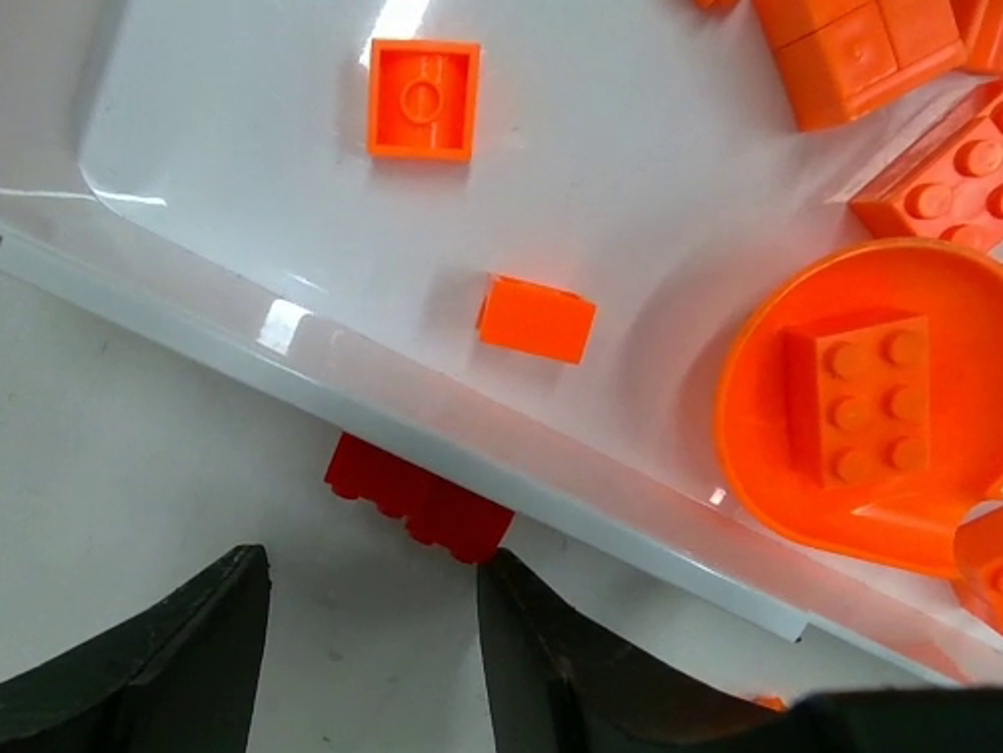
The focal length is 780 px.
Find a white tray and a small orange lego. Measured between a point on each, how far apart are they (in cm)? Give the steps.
White tray: at (144, 148), depth ~ 12.9 cm
Small orange lego: at (424, 82), depth ~ 11.4 cm
Gap across the image ~ 4.6 cm
Depth gap = 12.9 - 11.4 = 1.5 cm
Straight-line distance = sqrt(gap across the image**2 + depth gap**2) = sqrt(4.6**2 + 1.5**2) = 4.8 cm
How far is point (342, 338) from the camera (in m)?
0.134
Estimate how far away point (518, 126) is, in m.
0.123
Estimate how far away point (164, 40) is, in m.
0.124
